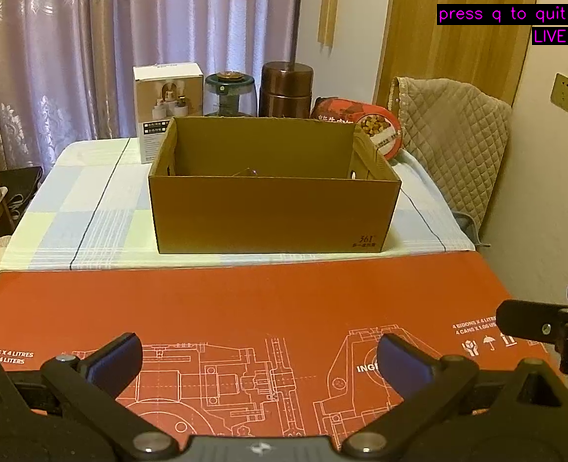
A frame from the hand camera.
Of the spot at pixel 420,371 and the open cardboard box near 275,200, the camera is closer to the spot at pixel 420,371.
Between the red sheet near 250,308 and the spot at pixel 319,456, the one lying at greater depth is the red sheet near 250,308.
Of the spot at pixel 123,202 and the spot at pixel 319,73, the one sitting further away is the spot at pixel 319,73.
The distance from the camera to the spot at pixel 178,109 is 66.6 cm.
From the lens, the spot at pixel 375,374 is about 38.2 cm away.
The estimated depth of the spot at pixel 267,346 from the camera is 40.0 cm.
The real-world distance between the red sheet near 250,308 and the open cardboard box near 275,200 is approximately 14.0 cm.
